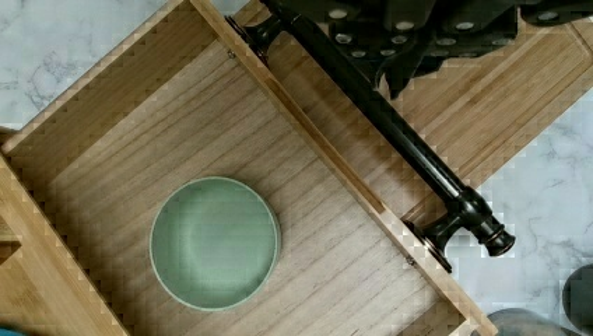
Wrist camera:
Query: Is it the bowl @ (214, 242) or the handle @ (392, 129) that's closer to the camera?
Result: The handle
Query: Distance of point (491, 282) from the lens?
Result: 16.9in
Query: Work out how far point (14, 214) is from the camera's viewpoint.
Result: 13.1in
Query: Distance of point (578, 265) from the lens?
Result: 16.7in
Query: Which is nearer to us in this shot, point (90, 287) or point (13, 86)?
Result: Point (90, 287)
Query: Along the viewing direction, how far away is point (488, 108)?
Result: 16.9in
